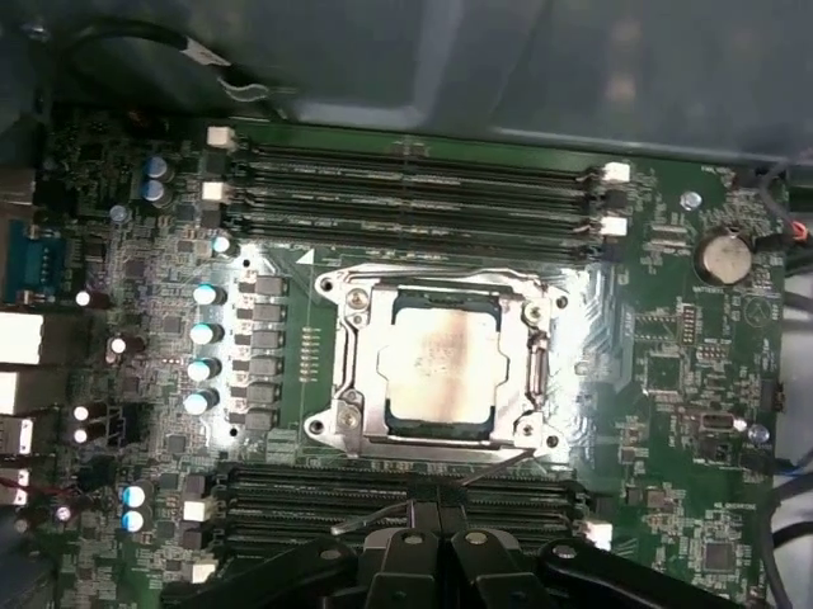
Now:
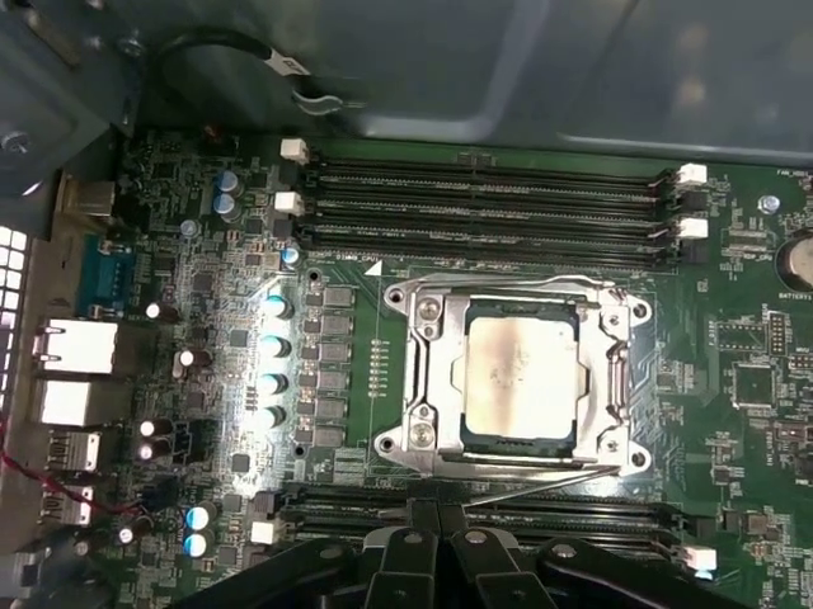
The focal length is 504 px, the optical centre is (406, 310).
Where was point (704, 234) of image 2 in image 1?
[623, 232]
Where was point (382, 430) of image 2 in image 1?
[312, 413]
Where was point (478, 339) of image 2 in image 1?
[404, 328]
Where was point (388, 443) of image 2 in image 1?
[317, 425]
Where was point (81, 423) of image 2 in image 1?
[11, 411]
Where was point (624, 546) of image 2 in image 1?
[534, 519]
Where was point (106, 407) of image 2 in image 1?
[37, 394]
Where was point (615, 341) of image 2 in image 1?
[535, 332]
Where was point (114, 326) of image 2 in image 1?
[40, 318]
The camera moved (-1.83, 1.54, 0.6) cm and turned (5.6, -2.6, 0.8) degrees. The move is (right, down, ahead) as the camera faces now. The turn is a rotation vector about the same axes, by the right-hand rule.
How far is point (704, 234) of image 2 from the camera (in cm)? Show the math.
Same point in image 1: (623, 232)
Lens distortion: small
Corrected for the turn = (623, 232) rotated by (-5.6, 2.6, -0.8) degrees = (647, 278)
Shift in x = 647 − 704 = -57 px
Pixels from centre = 647 − 406 = 241 px
Depth = (focal length × move right − pixels from centre × move ahead) / shift = (504 × (-1.83) − 241 × 0.6) / (-57) = (-922.32 − 144.6) / (-57) = -1066.92 / (-57) = 18.7 cm
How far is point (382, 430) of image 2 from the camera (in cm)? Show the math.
Same point in image 1: (312, 413)
Lens distortion: small
Corrected for the turn = (312, 413) rotated by (-5.6, 2.6, -0.8) degrees = (335, 466)
Shift in x = 335 − 382 = -47 px
Pixels from centre = 335 − 406 = -71 px
Depth = (focal length × move right − pixels from centre × move ahead) / shift = (504 × (-1.83) − (-71) × 0.6) / (-47) = (-922.32 − (-42.6)) / (-47) = -879.72 / (-47) = 18.7 cm
